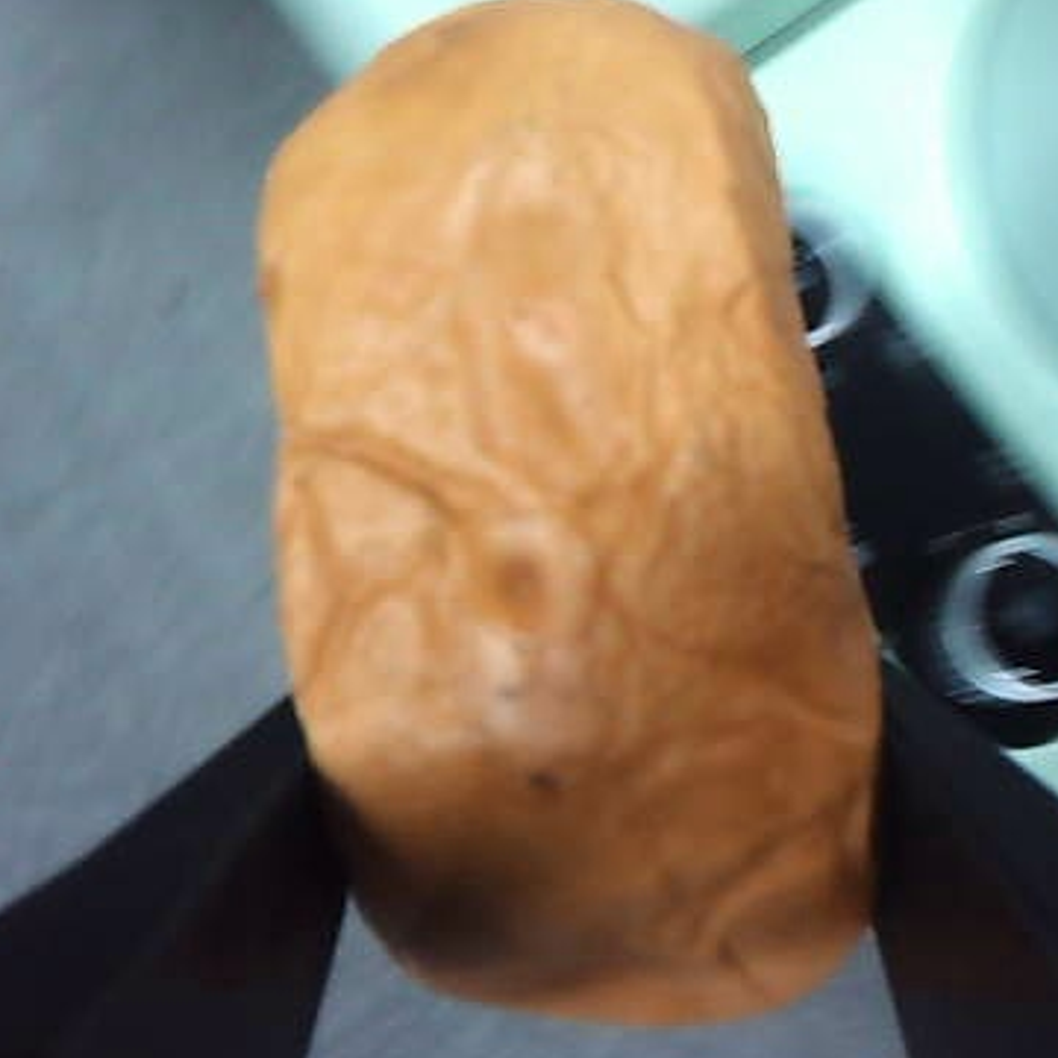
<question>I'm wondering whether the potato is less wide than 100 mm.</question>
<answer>Yes.</answer>
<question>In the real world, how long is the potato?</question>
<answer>Approximately 86 mm.</answer>
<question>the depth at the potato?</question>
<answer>Approximately 100 mm.</answer>
